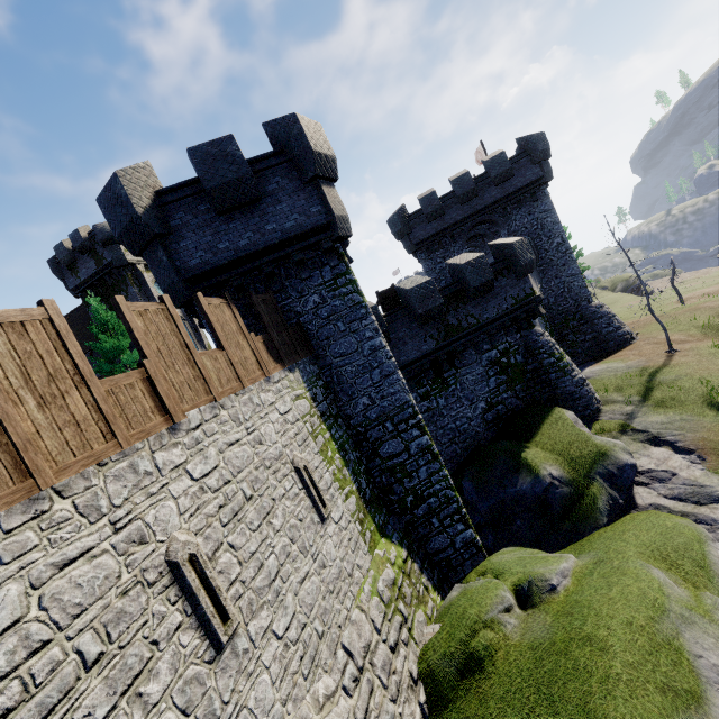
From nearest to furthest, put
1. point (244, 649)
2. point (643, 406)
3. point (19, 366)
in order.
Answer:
point (19, 366) → point (244, 649) → point (643, 406)

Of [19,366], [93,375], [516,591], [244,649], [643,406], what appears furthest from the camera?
[643,406]

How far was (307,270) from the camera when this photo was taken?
11352 millimetres

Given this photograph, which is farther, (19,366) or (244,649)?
(244,649)

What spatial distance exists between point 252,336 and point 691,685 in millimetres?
10688

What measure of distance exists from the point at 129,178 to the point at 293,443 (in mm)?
8349

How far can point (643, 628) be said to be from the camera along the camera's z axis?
713cm

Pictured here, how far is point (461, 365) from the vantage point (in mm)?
18281

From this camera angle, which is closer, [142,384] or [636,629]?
[142,384]

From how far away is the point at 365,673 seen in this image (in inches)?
279

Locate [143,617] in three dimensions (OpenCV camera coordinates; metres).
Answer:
(-2.58, 3.08, 4.30)

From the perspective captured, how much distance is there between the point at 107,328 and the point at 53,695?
28311 millimetres

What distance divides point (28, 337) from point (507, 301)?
18.3 metres

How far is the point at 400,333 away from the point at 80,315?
36018 millimetres

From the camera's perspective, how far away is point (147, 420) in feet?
17.6

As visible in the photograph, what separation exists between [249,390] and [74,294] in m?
34.5

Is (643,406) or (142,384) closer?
(142,384)

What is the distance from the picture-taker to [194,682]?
178 inches

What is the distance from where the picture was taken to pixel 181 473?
18.1 feet

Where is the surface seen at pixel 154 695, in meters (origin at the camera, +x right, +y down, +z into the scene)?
(-2.33, 3.82, 4.08)

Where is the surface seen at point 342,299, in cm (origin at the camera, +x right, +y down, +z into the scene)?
(-57, -196, 1172)

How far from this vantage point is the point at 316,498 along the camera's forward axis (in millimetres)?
8297

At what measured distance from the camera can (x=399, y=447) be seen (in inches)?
474
